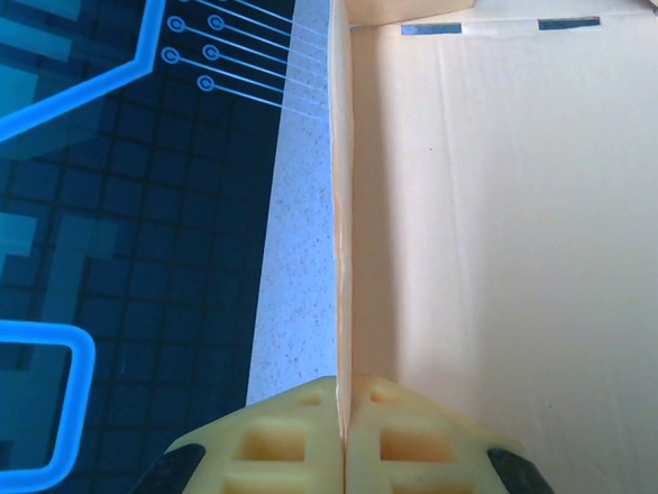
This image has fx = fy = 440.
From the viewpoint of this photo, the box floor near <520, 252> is 13.0 cm away.
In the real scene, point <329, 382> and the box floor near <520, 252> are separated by 7.7 cm, point to point.
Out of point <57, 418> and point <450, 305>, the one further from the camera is point <57, 418>.
